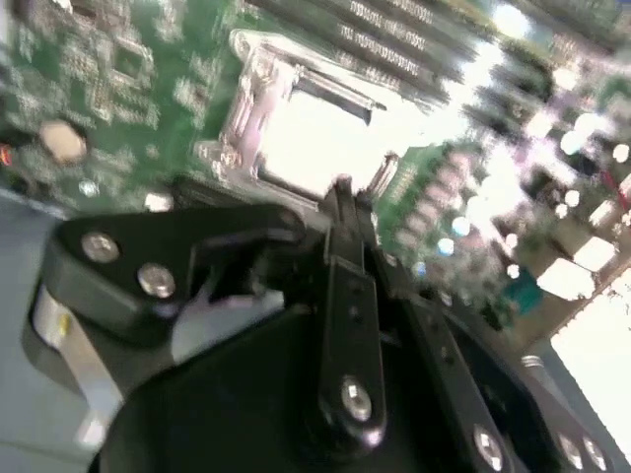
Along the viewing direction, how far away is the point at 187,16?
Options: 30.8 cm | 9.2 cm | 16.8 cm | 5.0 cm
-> 16.8 cm
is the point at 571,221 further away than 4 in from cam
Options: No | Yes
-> Yes
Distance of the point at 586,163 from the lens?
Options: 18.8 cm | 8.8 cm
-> 18.8 cm
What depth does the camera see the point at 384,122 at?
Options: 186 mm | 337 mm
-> 186 mm
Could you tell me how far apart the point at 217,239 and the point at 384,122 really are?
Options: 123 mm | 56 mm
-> 123 mm
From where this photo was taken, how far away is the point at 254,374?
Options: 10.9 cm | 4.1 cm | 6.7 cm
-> 6.7 cm
